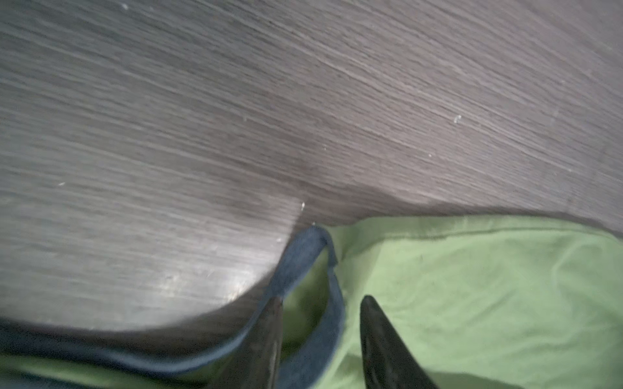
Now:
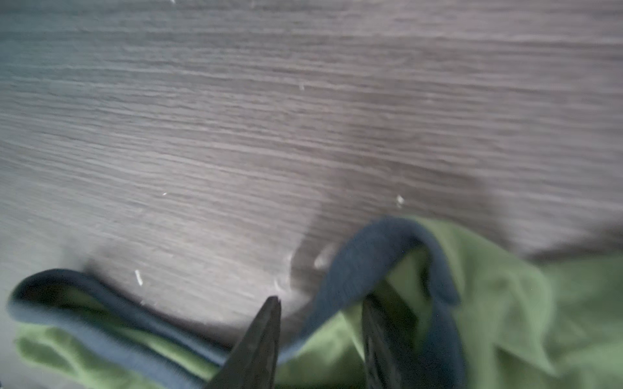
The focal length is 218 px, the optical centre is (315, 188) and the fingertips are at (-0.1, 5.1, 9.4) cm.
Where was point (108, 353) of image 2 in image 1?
out of view
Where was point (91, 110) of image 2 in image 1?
out of view
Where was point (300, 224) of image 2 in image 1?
[228, 220]
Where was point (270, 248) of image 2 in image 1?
[195, 241]
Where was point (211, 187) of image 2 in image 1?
[136, 183]
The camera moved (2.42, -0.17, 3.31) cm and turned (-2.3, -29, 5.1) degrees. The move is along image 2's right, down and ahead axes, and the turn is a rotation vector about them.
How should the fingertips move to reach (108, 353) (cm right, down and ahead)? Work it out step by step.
Match in image 1: out of view, so can't triangulate
Depth by eye ≈ 13.2 cm
Right of the camera ≈ -12.6 cm
Down from the camera ≈ 9.4 cm
Offset = (right, down, depth) − fingertips = (-12.6, 9.4, 13.2) − (-0.1, 5.1, 9.4) = (-12.5, 4.3, 3.8) cm
Between the fingers? no
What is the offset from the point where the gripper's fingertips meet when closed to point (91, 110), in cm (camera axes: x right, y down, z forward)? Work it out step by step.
Match in image 1: out of view, so can't triangulate
Depth by eye ≈ 11.4 cm
Right of the camera ≈ -11.8 cm
Down from the camera ≈ -3.8 cm
Offset = (right, down, depth) − fingertips = (-11.8, -3.8, 11.4) − (-0.1, 5.1, 9.4) = (-11.7, -8.9, 2.0) cm
Between the fingers? no
